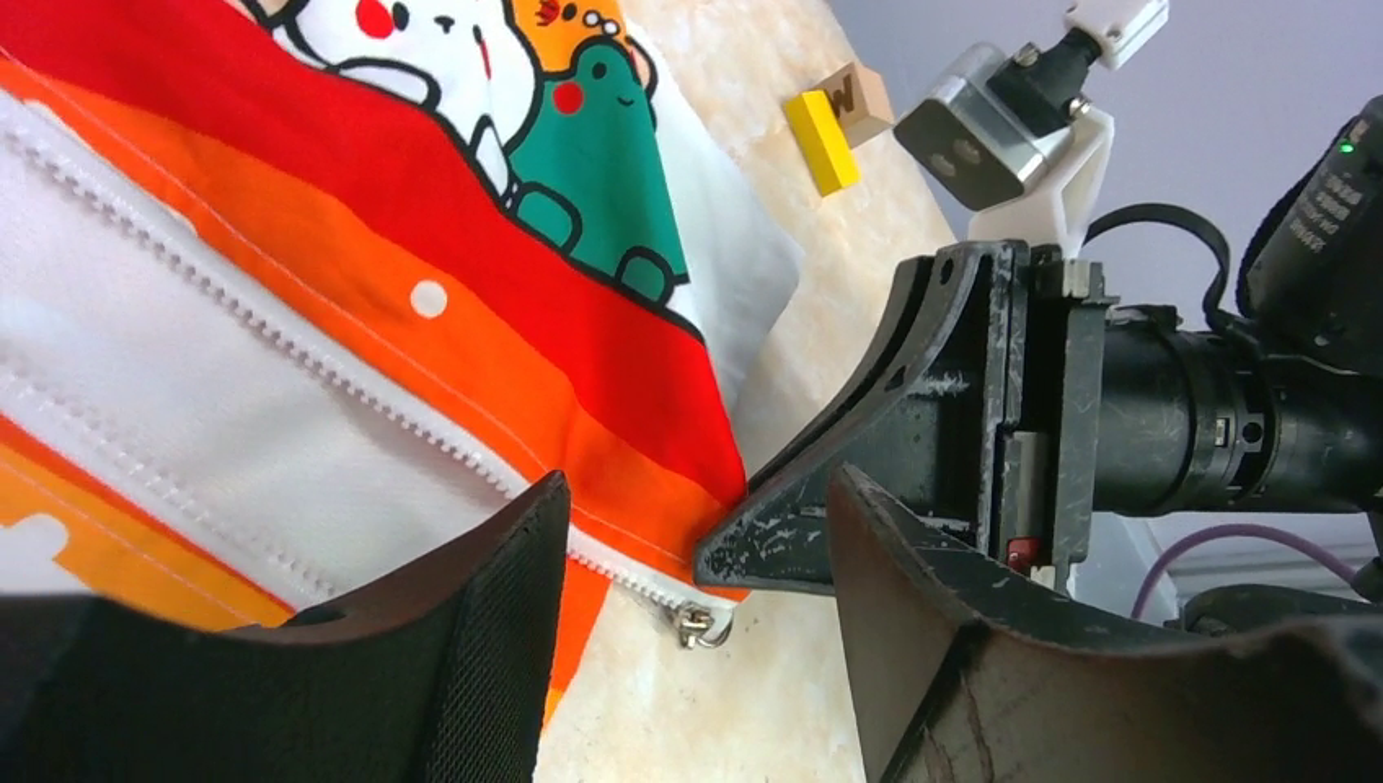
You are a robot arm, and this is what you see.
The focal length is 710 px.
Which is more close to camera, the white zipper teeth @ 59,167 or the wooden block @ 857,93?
white zipper teeth

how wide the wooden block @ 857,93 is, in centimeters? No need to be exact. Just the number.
3

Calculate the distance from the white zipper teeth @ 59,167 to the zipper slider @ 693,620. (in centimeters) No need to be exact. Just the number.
19

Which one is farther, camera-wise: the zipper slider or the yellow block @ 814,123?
yellow block

